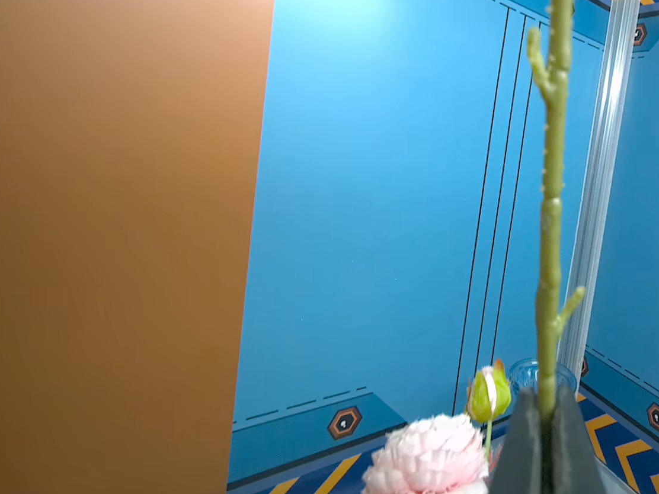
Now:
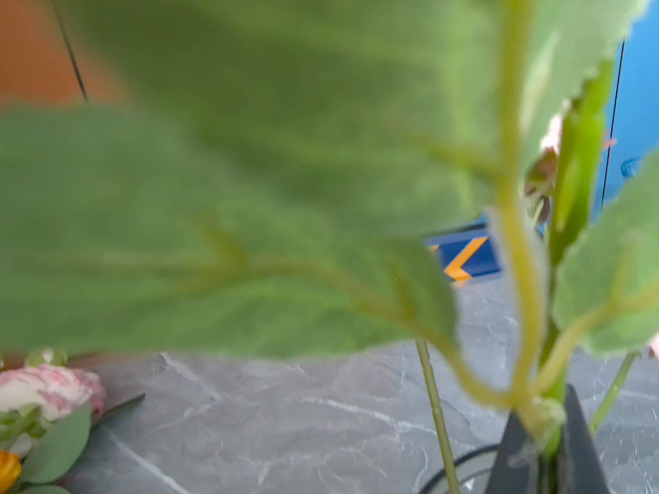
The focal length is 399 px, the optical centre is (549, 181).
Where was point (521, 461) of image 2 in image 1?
moved
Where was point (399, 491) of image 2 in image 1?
out of view
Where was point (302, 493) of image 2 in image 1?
out of view
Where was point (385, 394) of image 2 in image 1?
out of view
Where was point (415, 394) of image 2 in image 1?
out of view
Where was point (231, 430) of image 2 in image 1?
out of view
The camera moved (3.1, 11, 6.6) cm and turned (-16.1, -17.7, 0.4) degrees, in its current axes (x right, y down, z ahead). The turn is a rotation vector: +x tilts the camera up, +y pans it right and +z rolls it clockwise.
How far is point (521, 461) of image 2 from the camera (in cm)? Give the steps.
Same point in image 1: it moved, so can't triangulate
Estimated depth ~ 6.8 cm
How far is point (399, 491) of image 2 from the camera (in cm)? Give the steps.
Same point in image 1: out of view, so can't triangulate
Estimated depth ~ 37.5 cm
